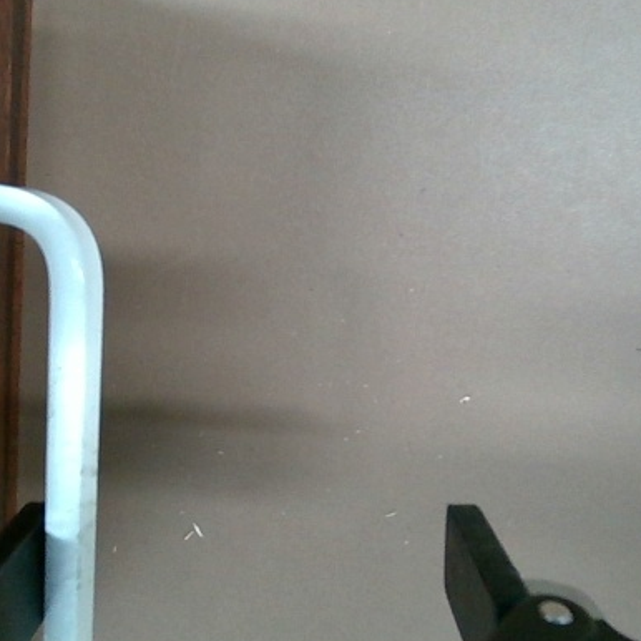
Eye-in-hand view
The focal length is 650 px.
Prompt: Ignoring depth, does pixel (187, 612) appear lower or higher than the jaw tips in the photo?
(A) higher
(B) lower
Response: (B)

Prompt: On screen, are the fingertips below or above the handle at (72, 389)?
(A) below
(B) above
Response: (A)

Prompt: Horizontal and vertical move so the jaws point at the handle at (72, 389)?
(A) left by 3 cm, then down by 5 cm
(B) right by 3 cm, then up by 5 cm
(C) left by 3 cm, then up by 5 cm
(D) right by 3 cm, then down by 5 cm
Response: (C)

